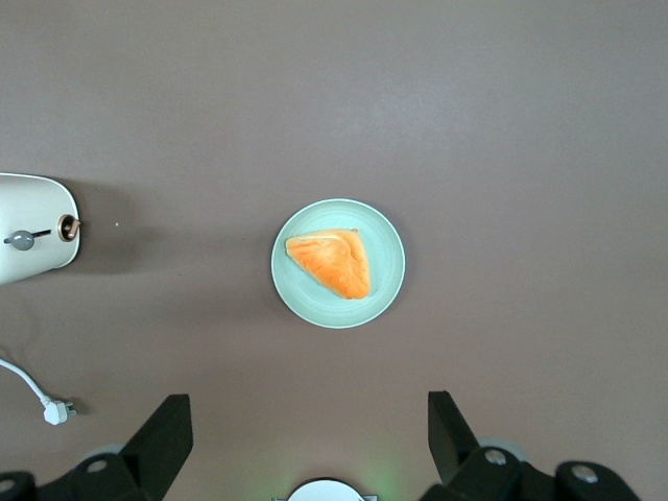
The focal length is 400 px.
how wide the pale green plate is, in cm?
19.9 centimeters
